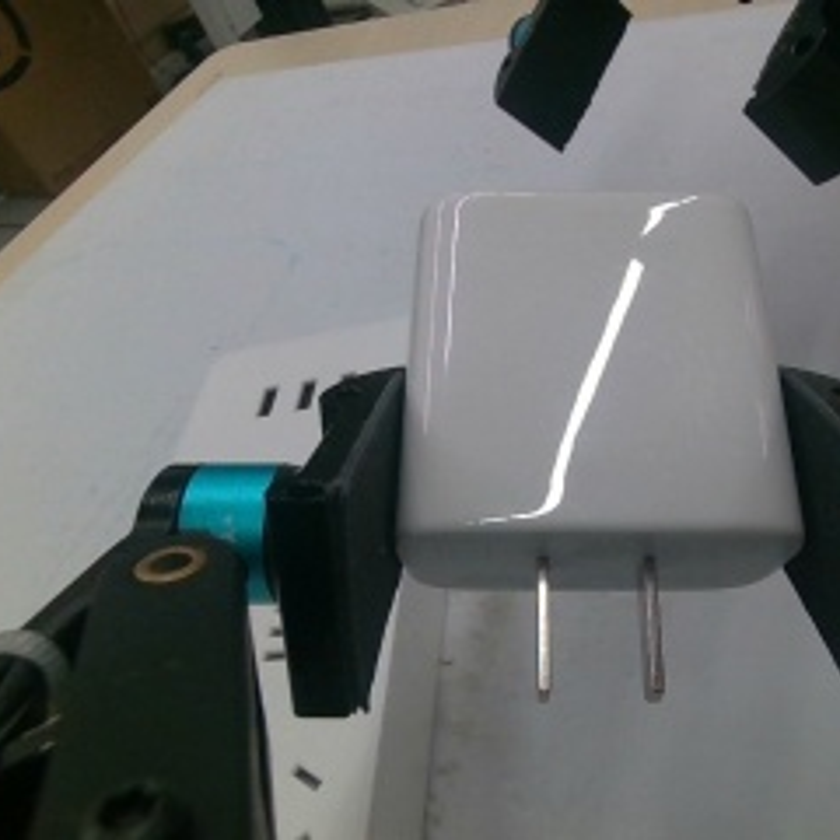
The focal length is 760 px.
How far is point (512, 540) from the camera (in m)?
0.090
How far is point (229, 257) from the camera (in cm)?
37.8
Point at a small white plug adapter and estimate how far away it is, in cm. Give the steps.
Position in the image: (596, 435)
Edge pixels: (407, 392), (778, 392)
Size in pixels = 778 - 407 = 371 px
True size ≈ 4.7 cm
Depth = focal length · true size / size in pixels = 760 · 4.7 / 371 = 9.6 cm
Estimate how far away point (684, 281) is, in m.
0.104
